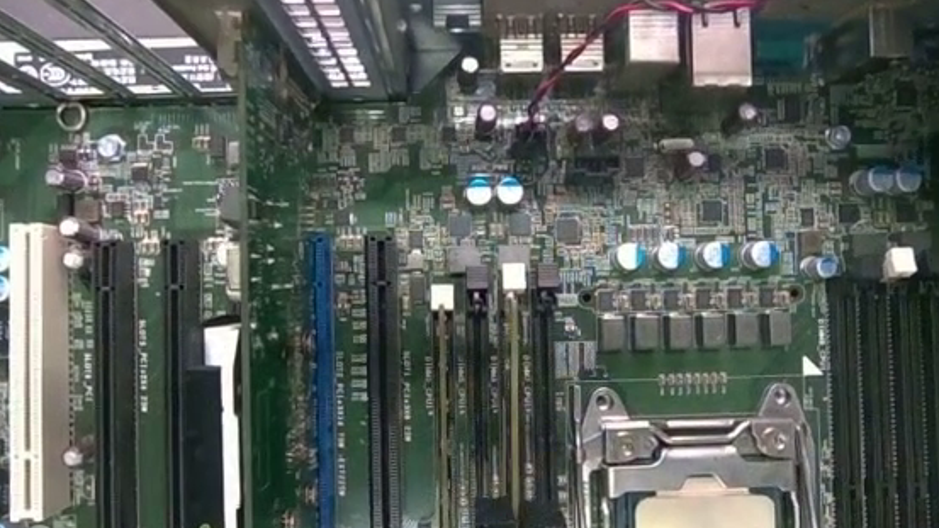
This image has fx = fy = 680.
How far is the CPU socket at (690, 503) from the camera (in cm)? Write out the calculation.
Physical span ~ 7.6 cm
Endpoints: (574, 504), (820, 502)
Span in pixels = sqrt((820 - 574)**2 + (504 - 502)**2) = 246 px
Depth = focal length * physical span / span in pixels = 680 * 7.6 / 246 = 21.0 cm
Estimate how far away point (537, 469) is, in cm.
20.5
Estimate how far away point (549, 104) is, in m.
0.211
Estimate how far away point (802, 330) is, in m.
0.211
